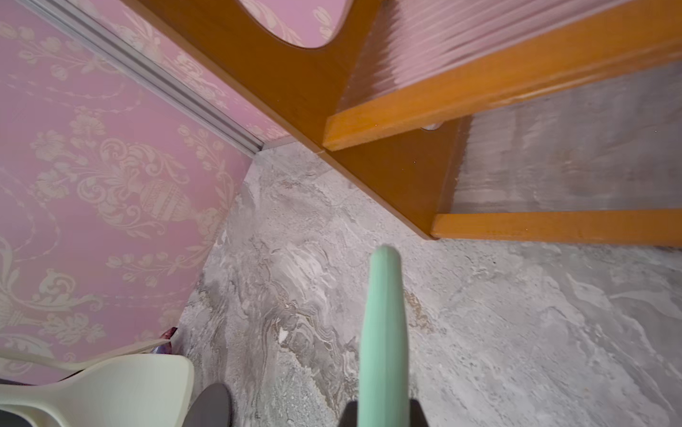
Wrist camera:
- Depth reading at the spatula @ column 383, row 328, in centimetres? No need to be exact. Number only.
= 7
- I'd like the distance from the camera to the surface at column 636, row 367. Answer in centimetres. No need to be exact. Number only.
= 17
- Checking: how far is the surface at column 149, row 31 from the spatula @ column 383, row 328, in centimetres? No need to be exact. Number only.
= 72
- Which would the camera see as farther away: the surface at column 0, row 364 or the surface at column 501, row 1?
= surface at column 0, row 364
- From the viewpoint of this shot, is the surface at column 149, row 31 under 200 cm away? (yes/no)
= yes
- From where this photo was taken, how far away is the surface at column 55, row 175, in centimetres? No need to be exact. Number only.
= 65
